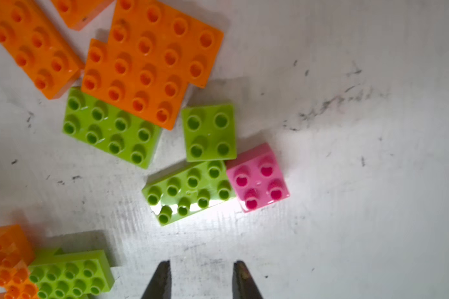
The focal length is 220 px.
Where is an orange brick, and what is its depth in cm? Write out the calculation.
Location: (6, 8)
Endpoints: (8, 51), (47, 18)
Apparent size = √((47 - 8)² + (51 - 18)²) = 51 px
True size ≈ 3.2 cm
Distance = focal length × true size / apparent size = 220 × 3.2 / 51 = 13.8 cm
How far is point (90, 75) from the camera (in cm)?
13.5
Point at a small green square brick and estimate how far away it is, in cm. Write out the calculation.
Location: (208, 122)
Endpoints: (207, 106), (211, 160)
Apparent size = √((211 - 207)² + (160 - 106)²) = 54 px
True size ≈ 3.1 cm
Distance = focal length × true size / apparent size = 220 × 3.1 / 54 = 12.6 cm
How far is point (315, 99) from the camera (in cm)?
14.6
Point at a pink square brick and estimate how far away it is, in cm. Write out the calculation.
Location: (253, 172)
Endpoints: (233, 187), (279, 168)
Apparent size = √((279 - 233)² + (187 - 168)²) = 50 px
True size ≈ 3.1 cm
Distance = focal length × true size / apparent size = 220 × 3.1 / 50 = 13.6 cm
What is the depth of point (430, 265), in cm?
17.3
